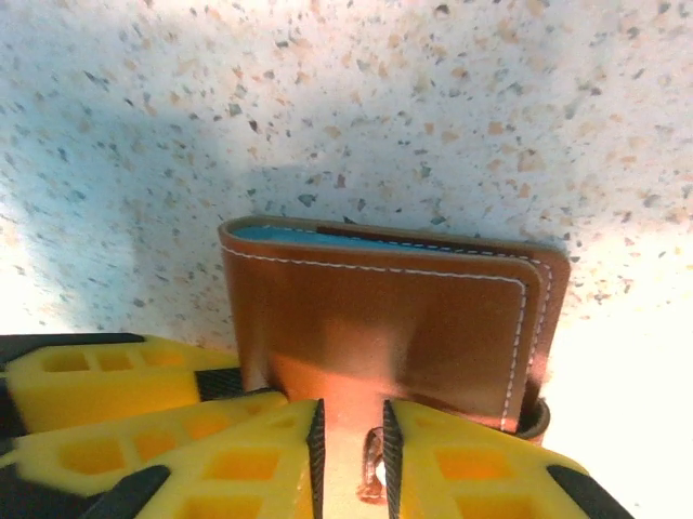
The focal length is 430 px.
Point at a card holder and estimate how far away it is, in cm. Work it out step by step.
Pixel: (357, 316)
Opposite edges: (232, 314), (549, 348)
Span in the image = sqrt((549 - 232)^2 + (348 - 314)^2) = 319 px
Real span: about 7.7 cm
Depth = focal length * real span / span in the image = 430 * 7.7 / 319 = 10.4 cm
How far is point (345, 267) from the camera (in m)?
0.091
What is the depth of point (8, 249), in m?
0.140
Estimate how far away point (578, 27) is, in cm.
7.6
